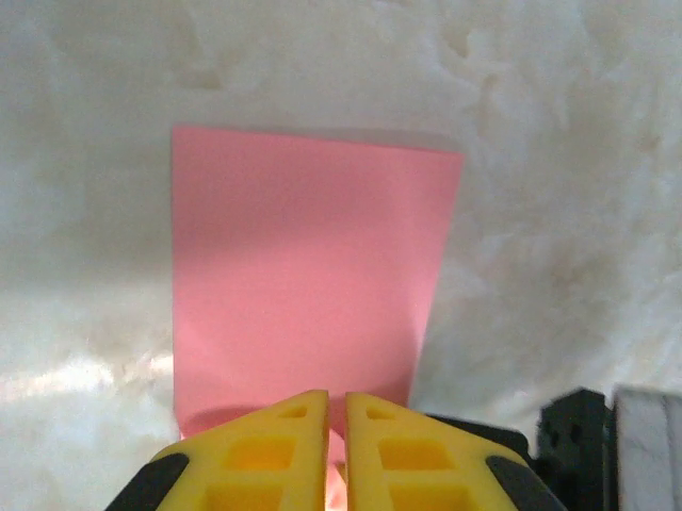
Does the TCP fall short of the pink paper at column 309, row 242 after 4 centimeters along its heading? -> yes
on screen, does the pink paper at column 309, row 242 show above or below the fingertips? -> above
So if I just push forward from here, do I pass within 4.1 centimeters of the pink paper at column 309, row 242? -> yes
